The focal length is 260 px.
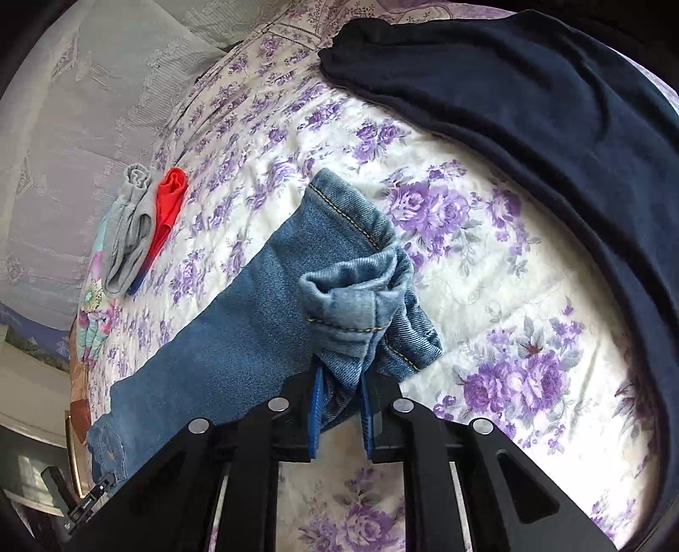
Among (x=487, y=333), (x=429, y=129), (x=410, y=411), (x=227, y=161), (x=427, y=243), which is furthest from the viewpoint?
(x=227, y=161)

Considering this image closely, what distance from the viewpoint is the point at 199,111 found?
44.2cm

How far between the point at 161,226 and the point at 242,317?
1.201 feet

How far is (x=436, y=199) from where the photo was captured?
126mm

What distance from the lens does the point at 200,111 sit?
44.0 centimetres

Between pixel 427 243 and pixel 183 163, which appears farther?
pixel 183 163

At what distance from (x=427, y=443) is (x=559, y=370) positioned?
6.1 centimetres

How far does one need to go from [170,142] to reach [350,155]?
0.624 meters

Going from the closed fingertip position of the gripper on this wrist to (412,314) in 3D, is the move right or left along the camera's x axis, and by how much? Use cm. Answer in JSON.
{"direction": "right", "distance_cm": 2.7}

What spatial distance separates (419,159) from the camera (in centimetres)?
14.2

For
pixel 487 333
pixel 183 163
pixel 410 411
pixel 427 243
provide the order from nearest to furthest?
1. pixel 410 411
2. pixel 487 333
3. pixel 427 243
4. pixel 183 163

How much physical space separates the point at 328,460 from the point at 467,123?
20.0cm

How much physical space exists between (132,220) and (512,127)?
1.733ft

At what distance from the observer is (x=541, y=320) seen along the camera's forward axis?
0.080m

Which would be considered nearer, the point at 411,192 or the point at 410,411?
the point at 410,411

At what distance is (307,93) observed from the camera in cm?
27.9

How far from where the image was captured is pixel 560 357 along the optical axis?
2.76 inches

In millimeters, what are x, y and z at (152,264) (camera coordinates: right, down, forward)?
(-354, -47, 396)

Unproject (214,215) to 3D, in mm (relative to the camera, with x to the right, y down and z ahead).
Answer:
(-156, -91, 287)

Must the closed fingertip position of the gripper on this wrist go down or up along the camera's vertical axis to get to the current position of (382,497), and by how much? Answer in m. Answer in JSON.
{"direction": "down", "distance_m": 0.055}

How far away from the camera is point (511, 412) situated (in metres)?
0.075

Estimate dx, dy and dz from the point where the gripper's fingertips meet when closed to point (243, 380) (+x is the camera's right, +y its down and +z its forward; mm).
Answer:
(-55, 14, 4)

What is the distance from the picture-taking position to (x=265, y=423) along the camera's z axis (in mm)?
66

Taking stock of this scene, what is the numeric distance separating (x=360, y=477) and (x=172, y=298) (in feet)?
0.956

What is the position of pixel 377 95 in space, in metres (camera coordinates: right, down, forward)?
(0.033, -0.177, 0.189)

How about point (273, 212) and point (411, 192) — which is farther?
point (273, 212)

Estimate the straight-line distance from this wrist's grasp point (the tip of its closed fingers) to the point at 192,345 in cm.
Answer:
10.8
